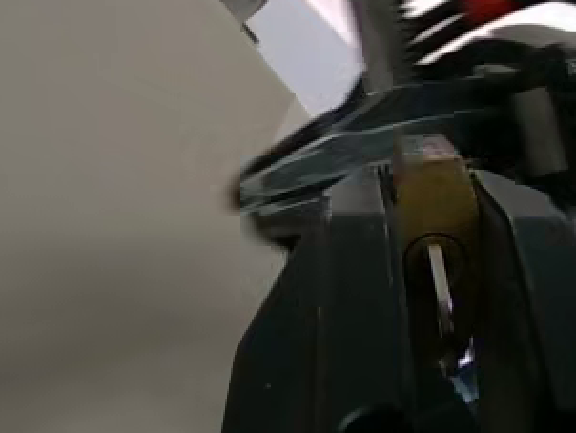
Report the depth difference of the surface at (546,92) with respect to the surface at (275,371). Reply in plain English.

by 10.6 centimetres

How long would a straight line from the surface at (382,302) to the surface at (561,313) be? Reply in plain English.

1.6 centimetres

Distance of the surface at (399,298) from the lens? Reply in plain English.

About 7.0 centimetres.

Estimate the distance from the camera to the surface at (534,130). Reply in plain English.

Looks like 17.4 centimetres.

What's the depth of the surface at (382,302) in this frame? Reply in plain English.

It's about 6.9 centimetres away.

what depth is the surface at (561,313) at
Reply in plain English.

The camera is 6.7 centimetres from the surface at (561,313).

